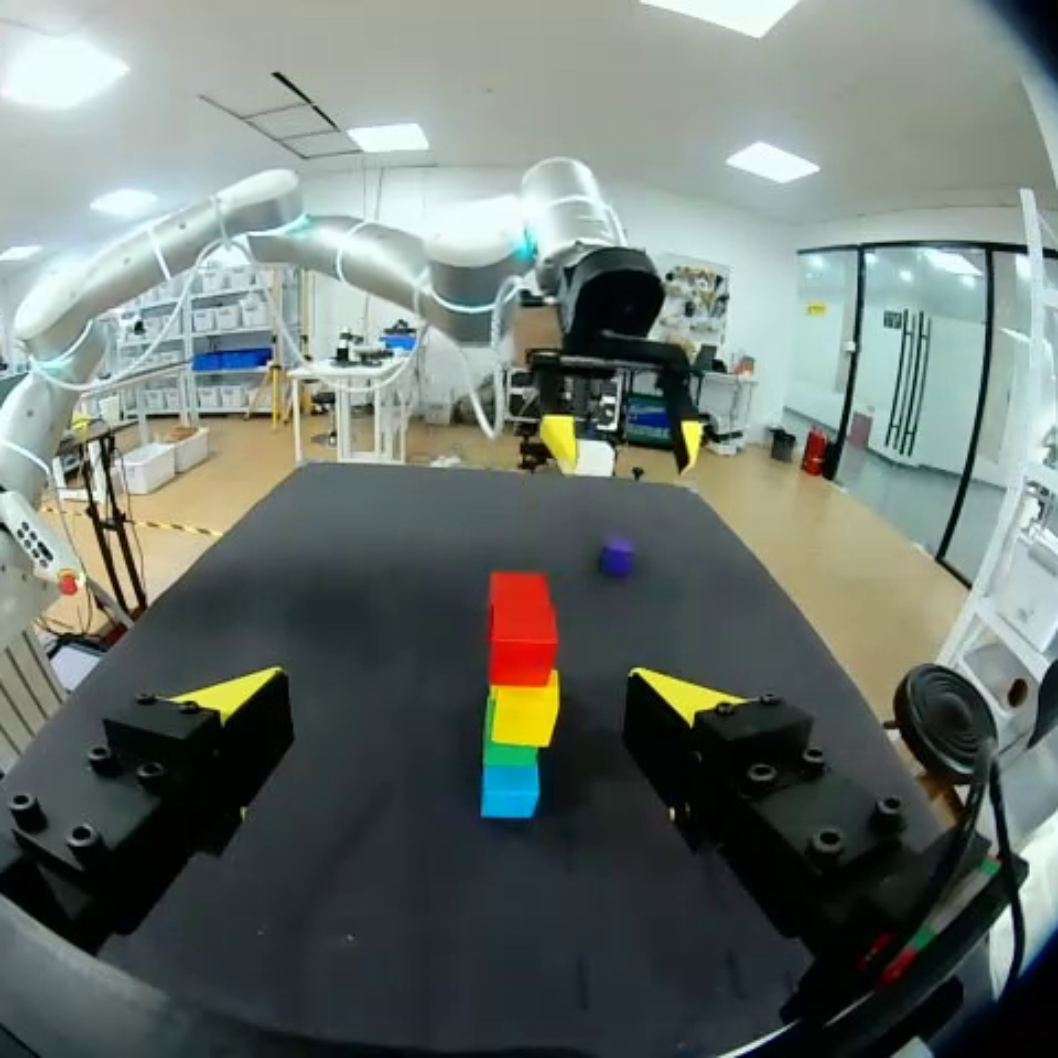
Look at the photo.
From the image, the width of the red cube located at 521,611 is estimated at 1.2 inches.
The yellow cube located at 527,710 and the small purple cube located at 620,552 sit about 12.2 inches from each other.
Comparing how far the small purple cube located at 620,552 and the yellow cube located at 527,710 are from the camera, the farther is the small purple cube.
